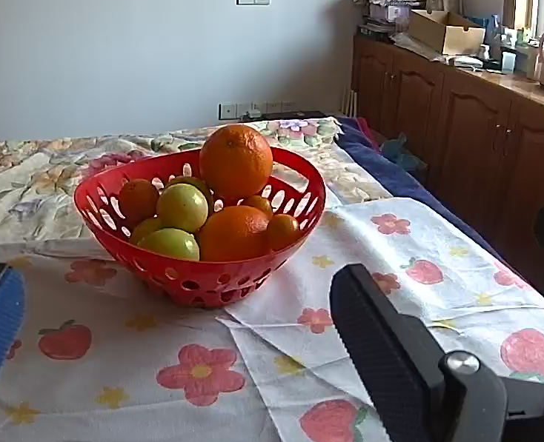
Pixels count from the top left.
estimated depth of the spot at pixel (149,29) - 197 cm
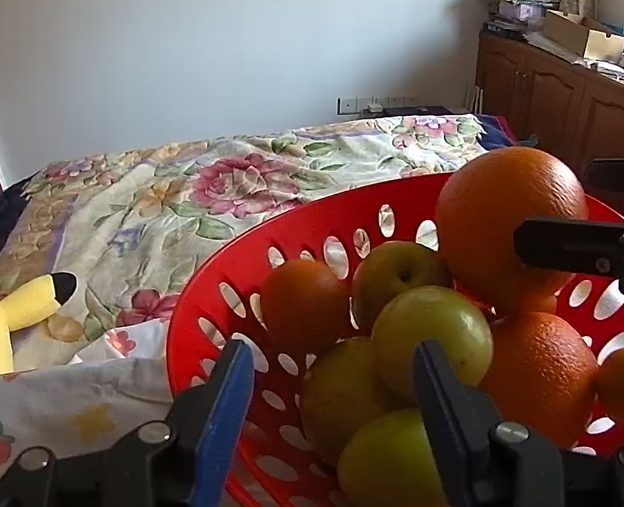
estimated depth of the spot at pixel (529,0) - 151 cm
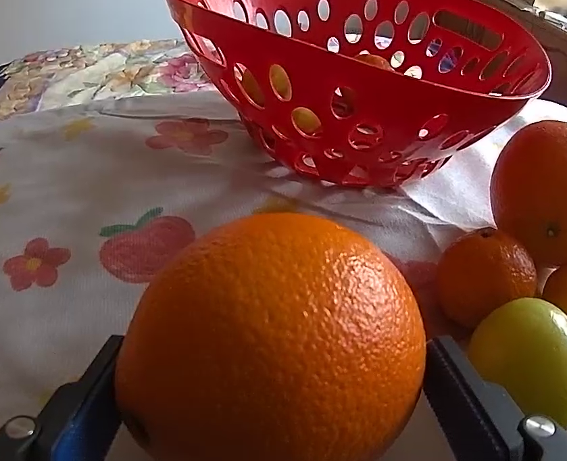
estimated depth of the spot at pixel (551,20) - 125 cm
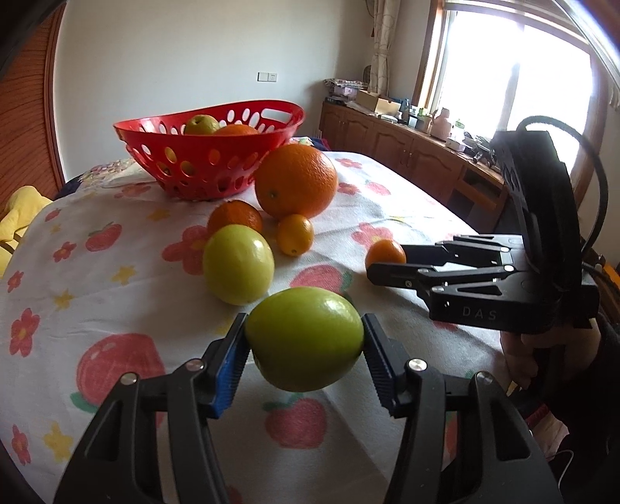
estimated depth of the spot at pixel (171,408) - 5 cm
